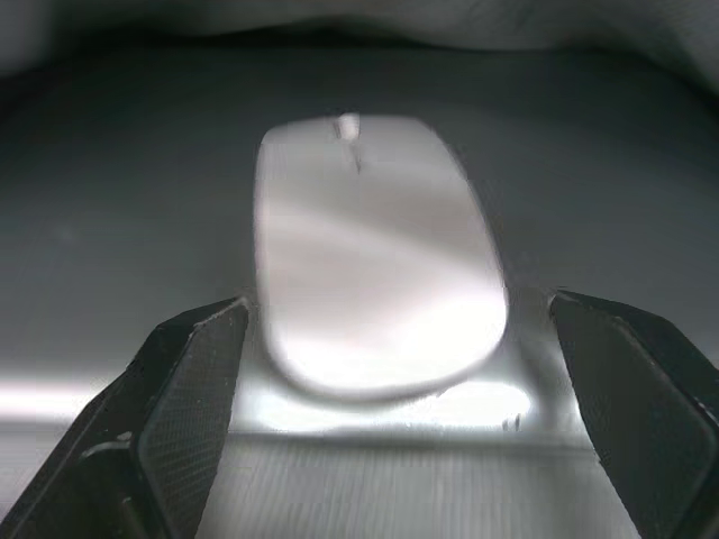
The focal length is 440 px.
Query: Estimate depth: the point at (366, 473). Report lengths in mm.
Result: Around 95 millimetres.
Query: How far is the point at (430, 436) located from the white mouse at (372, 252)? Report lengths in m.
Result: I get 0.043 metres.
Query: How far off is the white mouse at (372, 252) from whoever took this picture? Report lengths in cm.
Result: Roughly 10.1 centimetres.
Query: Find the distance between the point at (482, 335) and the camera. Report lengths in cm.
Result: I'd estimate 8.8 centimetres.
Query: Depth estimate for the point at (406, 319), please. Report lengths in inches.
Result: The depth is 3.6 inches.
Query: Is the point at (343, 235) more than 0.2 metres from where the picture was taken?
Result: Nope.
